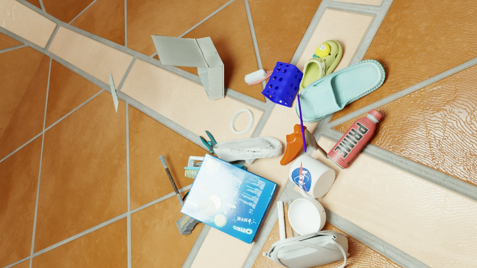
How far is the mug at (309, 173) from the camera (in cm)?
106.2
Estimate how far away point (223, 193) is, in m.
1.124
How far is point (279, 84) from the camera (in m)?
1.169
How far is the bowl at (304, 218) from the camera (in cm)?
103.6
